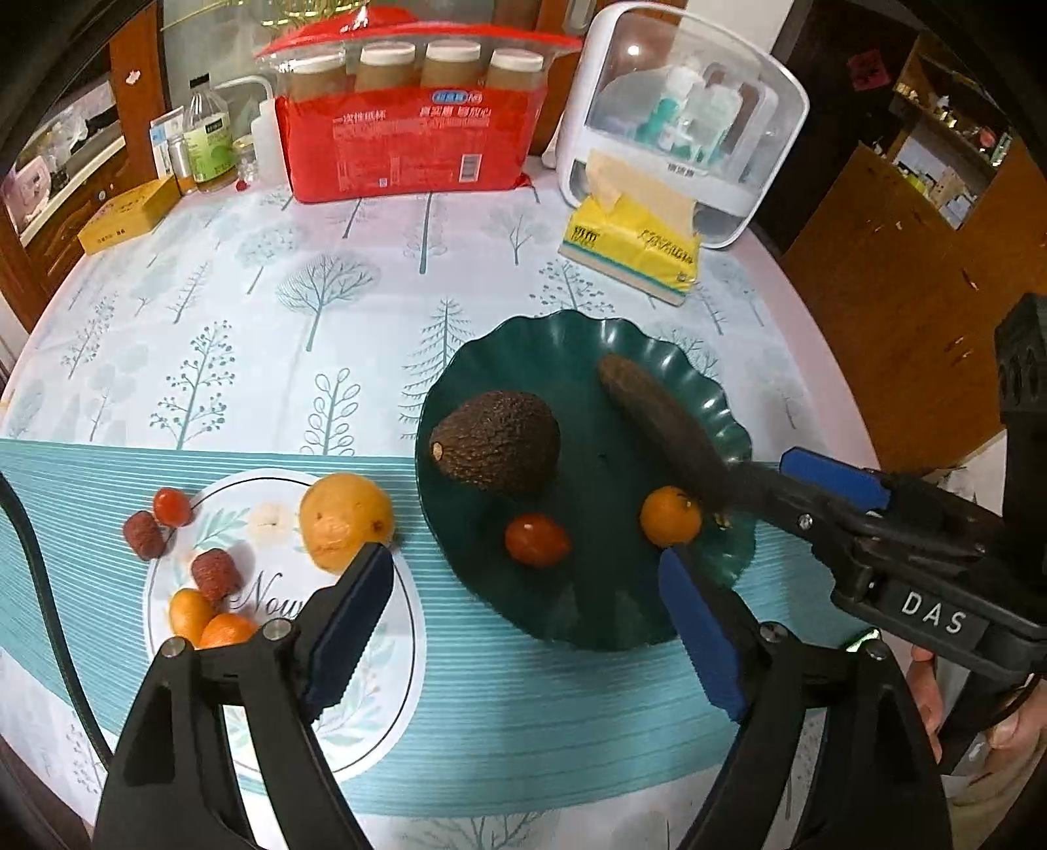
Input: What's the spatial distance between the small yellow fruit at pixel (671, 518) and the cherry tomato at pixel (536, 541)?
Output: 3.2 inches
Input: Check whether the cherry tomato at pixel (536, 541) measures more than 3 inches from side to side. Answer yes or no.
Output: No
Input: Next: the cherry tomato at pixel (536, 541) or the large yellow fruit at pixel (343, 512), which is closer to the camera?
Output: The large yellow fruit
